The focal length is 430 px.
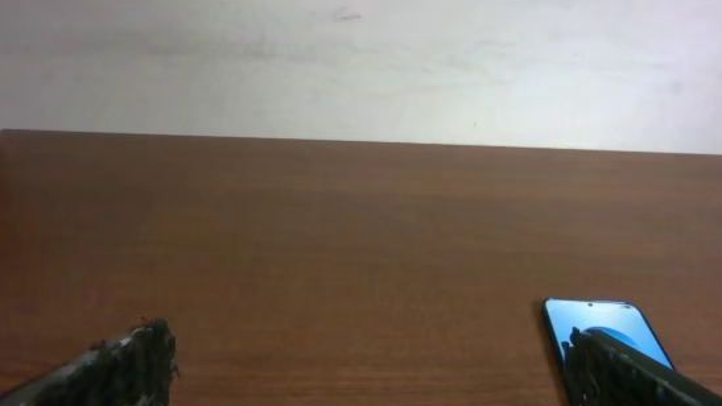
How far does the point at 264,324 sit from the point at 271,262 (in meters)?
0.073

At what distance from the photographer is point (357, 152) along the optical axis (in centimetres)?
59.8

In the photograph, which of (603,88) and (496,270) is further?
(603,88)

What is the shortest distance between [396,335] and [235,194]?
266 millimetres

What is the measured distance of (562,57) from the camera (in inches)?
21.77

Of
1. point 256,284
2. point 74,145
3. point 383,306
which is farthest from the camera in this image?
point 74,145

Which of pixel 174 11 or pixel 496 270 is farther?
pixel 174 11

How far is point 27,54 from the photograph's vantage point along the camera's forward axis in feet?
1.972

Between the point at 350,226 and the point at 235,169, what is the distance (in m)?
0.194

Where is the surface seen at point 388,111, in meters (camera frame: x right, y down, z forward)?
(0.040, -0.131, 0.607)

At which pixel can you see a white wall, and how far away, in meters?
(379, 38), 0.558 meters

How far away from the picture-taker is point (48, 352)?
306 millimetres

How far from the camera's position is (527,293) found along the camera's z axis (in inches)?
14.03

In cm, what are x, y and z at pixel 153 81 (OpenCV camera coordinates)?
(-28.9, -17.1, 60.8)

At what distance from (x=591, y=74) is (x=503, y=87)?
11.8 centimetres

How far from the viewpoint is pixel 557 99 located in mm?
581

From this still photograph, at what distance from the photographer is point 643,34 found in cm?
53.0

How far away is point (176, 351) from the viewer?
30.6 cm
